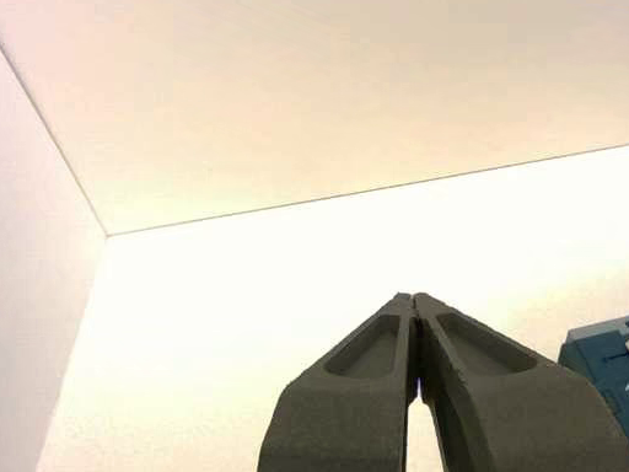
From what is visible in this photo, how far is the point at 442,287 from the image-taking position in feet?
1.874

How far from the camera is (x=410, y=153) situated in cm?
67.7

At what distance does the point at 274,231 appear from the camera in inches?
27.08

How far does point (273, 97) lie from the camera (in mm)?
619

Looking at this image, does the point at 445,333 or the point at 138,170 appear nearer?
the point at 445,333

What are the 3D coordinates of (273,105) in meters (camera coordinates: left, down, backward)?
(0.046, -0.152, -0.625)

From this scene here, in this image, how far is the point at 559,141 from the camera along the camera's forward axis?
67.8cm

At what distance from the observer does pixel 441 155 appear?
0.683 m

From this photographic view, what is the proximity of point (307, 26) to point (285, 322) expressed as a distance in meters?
0.318

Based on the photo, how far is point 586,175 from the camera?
25.88 inches

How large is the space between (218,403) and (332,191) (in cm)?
31.0

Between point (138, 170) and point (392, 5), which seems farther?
point (138, 170)

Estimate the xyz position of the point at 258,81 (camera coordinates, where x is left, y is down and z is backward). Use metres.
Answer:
(0.061, -0.173, -0.605)

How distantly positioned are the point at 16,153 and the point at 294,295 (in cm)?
31.7

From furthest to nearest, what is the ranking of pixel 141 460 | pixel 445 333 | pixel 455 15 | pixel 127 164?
pixel 127 164, pixel 455 15, pixel 141 460, pixel 445 333

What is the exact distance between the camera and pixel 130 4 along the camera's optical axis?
547mm

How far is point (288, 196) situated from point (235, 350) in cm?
22.9

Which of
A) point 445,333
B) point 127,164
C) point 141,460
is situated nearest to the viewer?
point 445,333

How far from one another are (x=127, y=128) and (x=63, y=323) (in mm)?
226

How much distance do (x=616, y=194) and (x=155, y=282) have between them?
1.879 ft

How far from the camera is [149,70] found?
1.942 ft

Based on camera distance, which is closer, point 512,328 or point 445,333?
point 445,333

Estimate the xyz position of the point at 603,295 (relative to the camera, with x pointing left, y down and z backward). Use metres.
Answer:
(-0.301, 0.063, -0.523)
